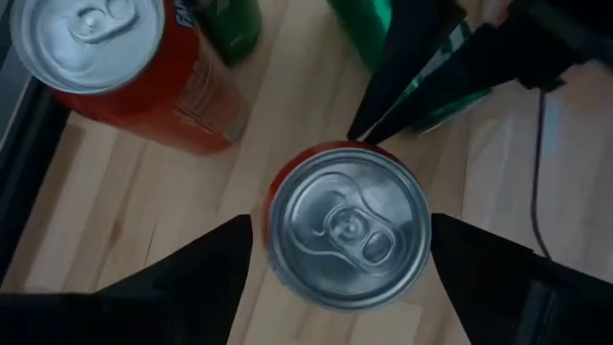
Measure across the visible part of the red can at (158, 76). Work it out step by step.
Real size ≈ 8.3 cm
Endpoints: (36, 76), (230, 76)
Size in the image = 230 − 36 = 194 px
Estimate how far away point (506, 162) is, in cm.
22.2
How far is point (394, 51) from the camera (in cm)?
12.0
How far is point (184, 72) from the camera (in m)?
0.12
